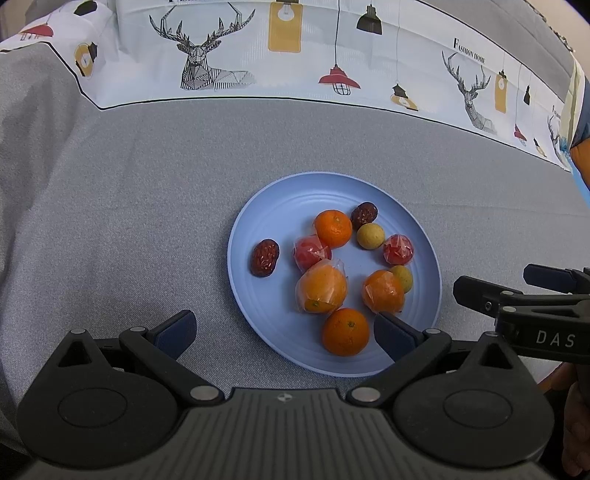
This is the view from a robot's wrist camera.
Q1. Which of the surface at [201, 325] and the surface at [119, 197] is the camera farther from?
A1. surface at [119, 197]

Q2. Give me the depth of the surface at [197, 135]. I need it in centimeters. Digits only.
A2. 31

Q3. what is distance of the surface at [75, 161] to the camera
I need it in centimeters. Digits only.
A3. 26

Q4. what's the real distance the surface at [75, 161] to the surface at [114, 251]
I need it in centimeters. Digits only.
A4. 17

